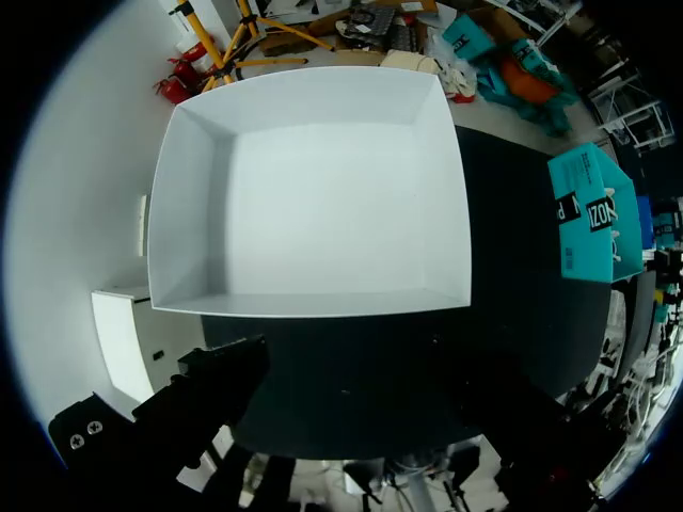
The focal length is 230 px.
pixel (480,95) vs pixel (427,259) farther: Pixel (480,95)
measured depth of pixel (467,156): 34.5 cm
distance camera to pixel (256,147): 33.7 cm
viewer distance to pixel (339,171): 34.0 cm
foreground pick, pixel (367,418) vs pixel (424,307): Pixel (424,307)
